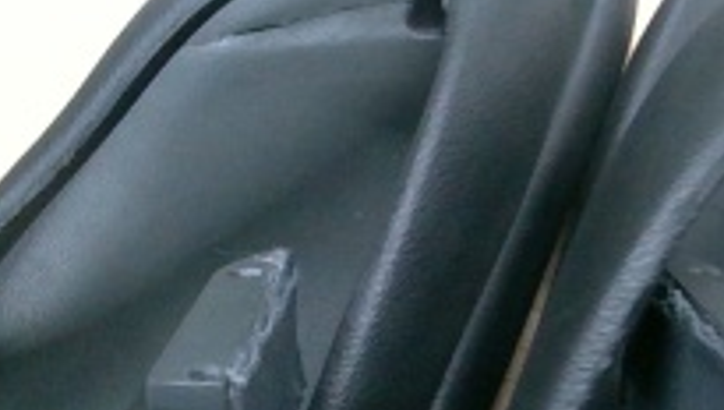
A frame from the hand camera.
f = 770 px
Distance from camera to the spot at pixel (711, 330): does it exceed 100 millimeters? Nope.
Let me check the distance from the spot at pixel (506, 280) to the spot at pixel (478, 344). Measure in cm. Looks like 0.9 centimeters.
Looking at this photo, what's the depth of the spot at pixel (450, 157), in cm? That's 9.3 centimeters.
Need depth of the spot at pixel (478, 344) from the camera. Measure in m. About 0.090 meters from the camera.
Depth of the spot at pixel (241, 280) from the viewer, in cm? About 9.6 centimeters.
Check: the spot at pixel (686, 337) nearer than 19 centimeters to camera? Yep.
